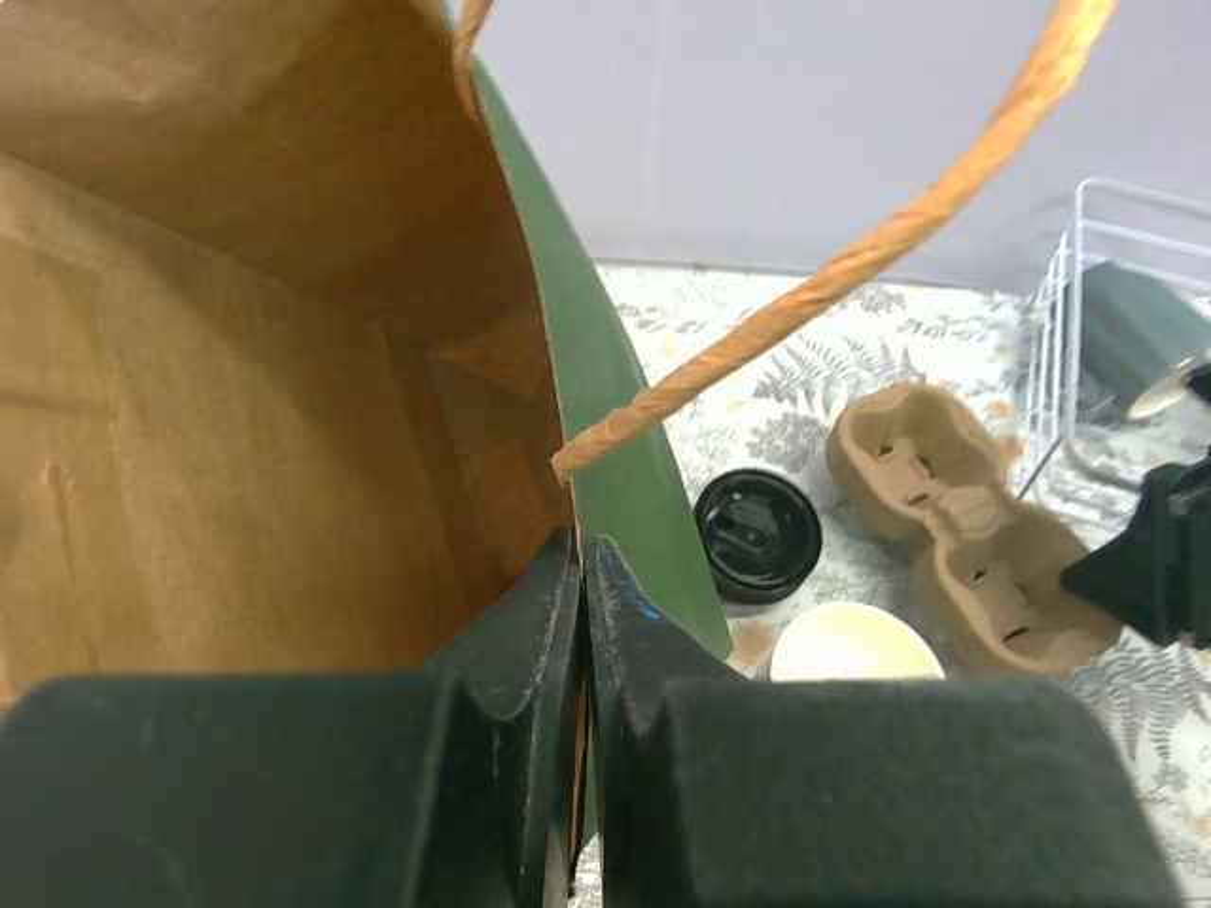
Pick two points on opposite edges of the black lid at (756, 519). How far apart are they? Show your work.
True size ~ 9.2 cm
Endpoints: (741, 470), (781, 598)
Size in pixels = sqrt((781 - 741)**2 + (598 - 470)**2) = 134 px
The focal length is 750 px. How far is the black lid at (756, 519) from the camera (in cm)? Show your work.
Distance = focal length * true size / size in pixels = 750 * 9.2 / 134 = 51.5 cm
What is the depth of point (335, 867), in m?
0.03
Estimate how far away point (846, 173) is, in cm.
63.3
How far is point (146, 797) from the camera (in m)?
0.03
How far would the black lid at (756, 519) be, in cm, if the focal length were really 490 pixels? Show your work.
Distance = focal length * true size / size in pixels = 490 * 9.2 / 134 = 33.6 cm
